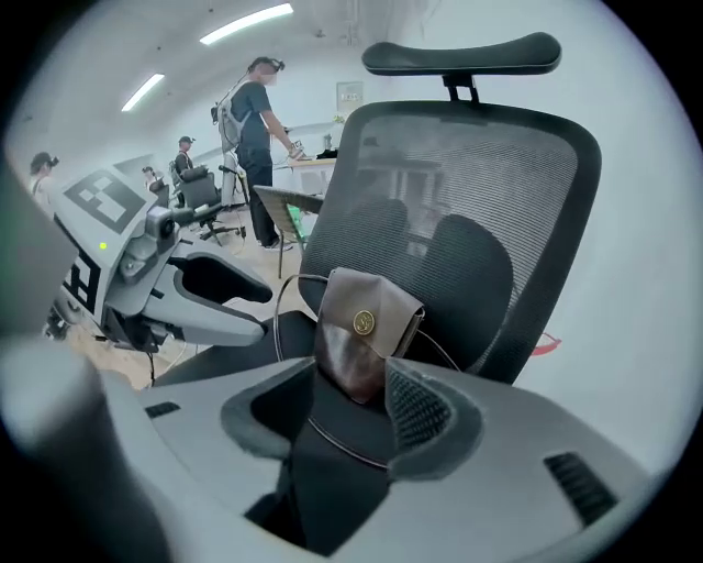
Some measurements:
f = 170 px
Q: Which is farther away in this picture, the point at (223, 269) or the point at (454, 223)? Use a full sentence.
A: Of the point at (223, 269) and the point at (454, 223), the more remote from the camera is the point at (454, 223).
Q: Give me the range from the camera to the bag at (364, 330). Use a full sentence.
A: The bag at (364, 330) is at a depth of 23.3 cm.
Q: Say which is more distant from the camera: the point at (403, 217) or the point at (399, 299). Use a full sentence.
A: Of the pair the point at (403, 217) and the point at (399, 299), the one farther out is the point at (403, 217).
